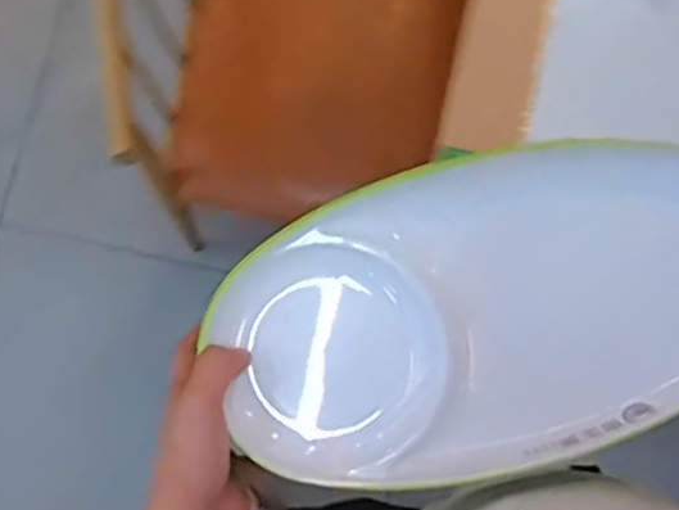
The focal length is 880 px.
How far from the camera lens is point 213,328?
58.7 centimetres

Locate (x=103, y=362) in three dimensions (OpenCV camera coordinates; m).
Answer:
(-0.493, 0.226, 1.808)

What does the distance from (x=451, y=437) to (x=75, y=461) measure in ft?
4.84

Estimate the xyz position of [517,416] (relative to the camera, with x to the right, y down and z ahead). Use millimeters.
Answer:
(113, 103, 572)

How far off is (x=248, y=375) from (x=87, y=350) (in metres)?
1.32

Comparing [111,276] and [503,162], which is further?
[111,276]

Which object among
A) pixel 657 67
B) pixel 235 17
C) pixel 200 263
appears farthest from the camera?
pixel 200 263

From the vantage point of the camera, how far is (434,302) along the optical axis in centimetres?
58.0

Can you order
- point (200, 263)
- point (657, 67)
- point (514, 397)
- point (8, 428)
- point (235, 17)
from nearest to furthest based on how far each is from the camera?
point (514, 397)
point (657, 67)
point (235, 17)
point (200, 263)
point (8, 428)

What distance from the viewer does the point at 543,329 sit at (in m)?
0.58

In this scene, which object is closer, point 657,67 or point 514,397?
point 514,397

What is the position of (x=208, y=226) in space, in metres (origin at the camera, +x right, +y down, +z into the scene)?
(-0.237, -0.051, 1.577)

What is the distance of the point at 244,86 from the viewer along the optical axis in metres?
1.24

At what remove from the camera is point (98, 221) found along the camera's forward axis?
5.484 ft

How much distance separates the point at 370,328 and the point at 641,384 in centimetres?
17.2

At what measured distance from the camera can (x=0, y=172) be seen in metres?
1.65

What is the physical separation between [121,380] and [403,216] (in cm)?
134.8

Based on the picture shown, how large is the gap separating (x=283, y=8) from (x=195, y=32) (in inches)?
5.34

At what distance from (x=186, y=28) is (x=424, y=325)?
2.581 ft

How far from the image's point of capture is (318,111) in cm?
127.7

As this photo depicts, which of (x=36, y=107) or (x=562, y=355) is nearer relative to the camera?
(x=562, y=355)

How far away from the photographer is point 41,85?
1.60 m

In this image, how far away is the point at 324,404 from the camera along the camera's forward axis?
0.56 meters
